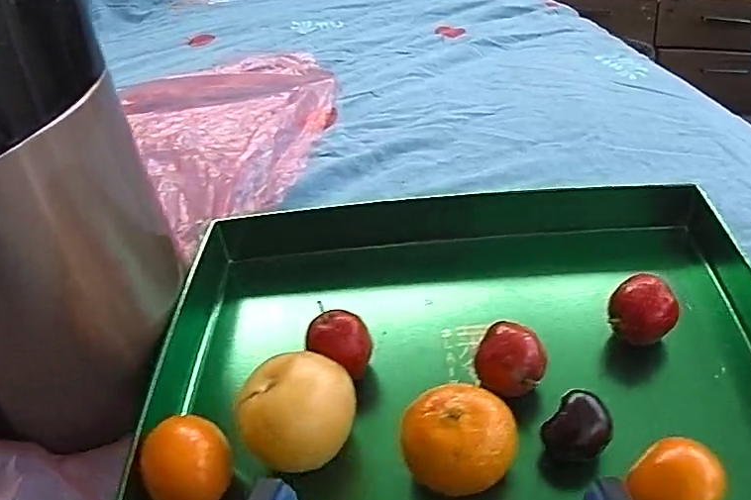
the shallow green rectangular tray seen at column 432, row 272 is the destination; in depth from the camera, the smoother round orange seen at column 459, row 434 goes farther
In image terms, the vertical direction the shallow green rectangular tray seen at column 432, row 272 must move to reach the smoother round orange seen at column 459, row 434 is down.
